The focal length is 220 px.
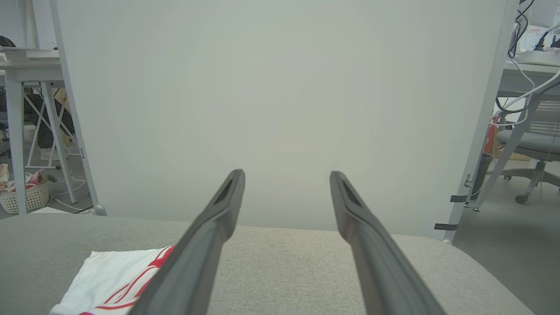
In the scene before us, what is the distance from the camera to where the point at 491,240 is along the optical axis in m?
1.08

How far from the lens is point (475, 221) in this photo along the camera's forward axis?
1259 mm

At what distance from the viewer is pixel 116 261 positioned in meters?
0.34

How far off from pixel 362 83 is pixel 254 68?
0.28 metres

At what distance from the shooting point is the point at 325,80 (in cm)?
54.7

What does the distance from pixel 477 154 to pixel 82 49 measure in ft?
3.77

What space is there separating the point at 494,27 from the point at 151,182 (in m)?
1.02

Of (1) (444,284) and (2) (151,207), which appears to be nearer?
(1) (444,284)

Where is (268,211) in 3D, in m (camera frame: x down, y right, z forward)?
(0.172, -0.033, 0.672)

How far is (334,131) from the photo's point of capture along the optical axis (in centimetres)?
58.0

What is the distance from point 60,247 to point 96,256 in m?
0.09

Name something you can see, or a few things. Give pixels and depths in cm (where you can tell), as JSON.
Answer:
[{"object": "office chair", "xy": [530, 139]}, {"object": "white basket", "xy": [37, 197], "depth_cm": 112.5}]

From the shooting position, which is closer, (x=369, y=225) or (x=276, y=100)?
(x=369, y=225)

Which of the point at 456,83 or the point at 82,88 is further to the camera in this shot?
the point at 82,88

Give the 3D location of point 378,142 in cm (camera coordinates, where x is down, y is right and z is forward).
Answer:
(-3.6, 26.7, 57.5)

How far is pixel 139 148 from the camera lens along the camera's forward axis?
0.67 meters

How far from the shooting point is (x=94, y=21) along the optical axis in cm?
57.7

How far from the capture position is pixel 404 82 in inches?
20.69
